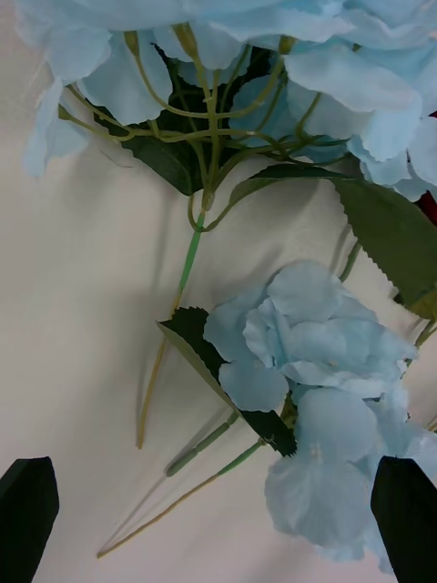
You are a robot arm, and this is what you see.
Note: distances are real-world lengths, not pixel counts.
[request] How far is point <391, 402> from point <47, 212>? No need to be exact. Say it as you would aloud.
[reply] two hundred nineteen millimetres
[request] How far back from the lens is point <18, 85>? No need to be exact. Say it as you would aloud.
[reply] one hundred thirty-eight millimetres
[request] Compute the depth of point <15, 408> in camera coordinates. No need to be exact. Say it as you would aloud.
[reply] two hundred three millimetres
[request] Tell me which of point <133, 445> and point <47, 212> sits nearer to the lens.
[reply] point <47, 212>
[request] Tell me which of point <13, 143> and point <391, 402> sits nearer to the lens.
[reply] point <13, 143>
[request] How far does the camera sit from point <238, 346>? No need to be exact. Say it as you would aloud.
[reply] one hundred eighty-three millimetres
